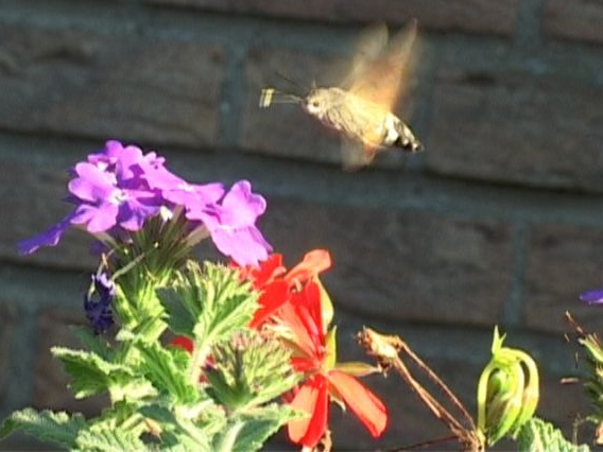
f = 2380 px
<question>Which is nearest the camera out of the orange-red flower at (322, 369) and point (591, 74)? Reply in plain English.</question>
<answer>Pretty sure it's the orange-red flower at (322, 369).</answer>
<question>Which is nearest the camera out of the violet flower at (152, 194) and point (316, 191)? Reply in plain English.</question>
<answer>Pretty sure it's the violet flower at (152, 194).</answer>
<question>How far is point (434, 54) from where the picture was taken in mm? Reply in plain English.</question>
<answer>Estimated at 1160 millimeters.</answer>
